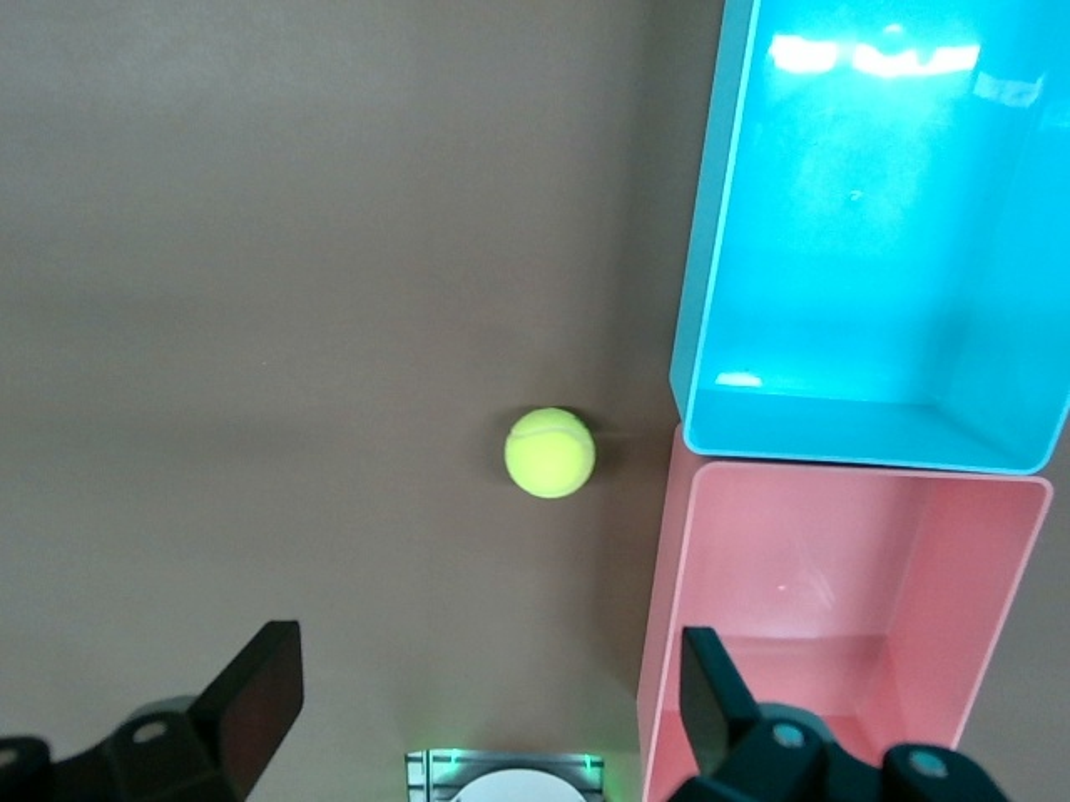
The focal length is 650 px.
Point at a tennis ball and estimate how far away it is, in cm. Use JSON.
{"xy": [547, 443], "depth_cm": 46.8}
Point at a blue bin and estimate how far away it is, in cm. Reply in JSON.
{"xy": [875, 308], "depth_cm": 48.1}
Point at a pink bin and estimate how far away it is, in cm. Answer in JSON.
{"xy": [856, 588], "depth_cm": 56.4}
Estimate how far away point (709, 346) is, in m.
0.493
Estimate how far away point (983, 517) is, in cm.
47.1
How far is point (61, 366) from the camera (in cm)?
49.0
